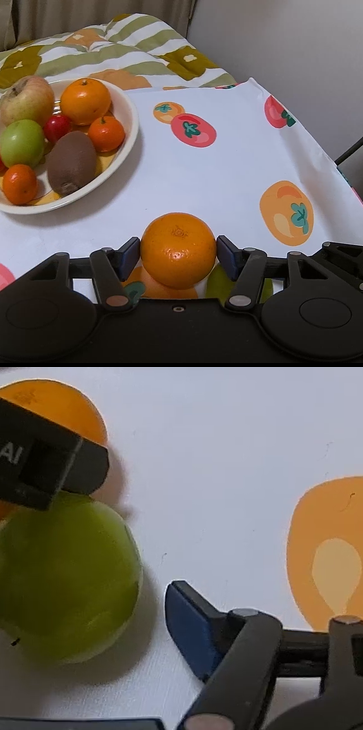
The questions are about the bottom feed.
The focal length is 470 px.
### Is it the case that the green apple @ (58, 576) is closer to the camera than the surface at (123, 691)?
yes

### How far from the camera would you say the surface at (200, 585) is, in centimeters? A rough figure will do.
It's 18 centimeters away.

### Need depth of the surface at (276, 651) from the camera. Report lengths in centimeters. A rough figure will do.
I'd estimate 9 centimeters.

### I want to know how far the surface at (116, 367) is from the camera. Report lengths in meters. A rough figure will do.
I'd say 0.23 meters.

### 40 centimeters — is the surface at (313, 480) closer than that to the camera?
yes

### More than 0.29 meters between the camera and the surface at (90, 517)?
no

